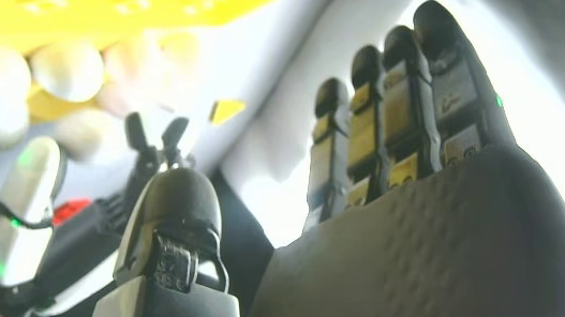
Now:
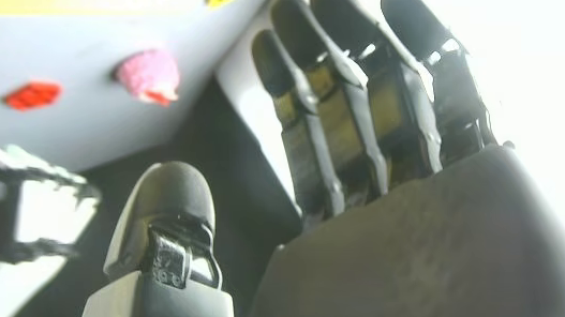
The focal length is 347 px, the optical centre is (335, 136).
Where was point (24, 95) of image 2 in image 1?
[61, 212]
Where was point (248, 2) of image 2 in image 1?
[244, 112]
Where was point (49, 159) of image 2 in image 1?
hidden
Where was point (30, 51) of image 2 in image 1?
[71, 179]
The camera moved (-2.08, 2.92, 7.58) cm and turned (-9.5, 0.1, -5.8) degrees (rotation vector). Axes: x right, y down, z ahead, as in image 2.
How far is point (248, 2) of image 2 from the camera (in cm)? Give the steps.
Match in image 1: (244, 112)
Lens distortion: small
With the camera's turn undone = (244, 112) rotated by (9.5, -0.1, 5.8) degrees = (247, 44)
Parallax in y = 44 - 2 = 42 px
Pixels from centre = 44 - 136 = -92 px
Depth = (focal length * move down - pixels from centre * move ahead) / parallax = (347 * 2.92 - (-92) * 7.58) / 42 = (1013.24 - (-697.36)) / 42 = 1710.6 / 42 = 40.7 cm
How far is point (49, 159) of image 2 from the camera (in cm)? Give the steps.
Match in image 1: hidden, so can't triangulate
Depth: about 49.9 cm
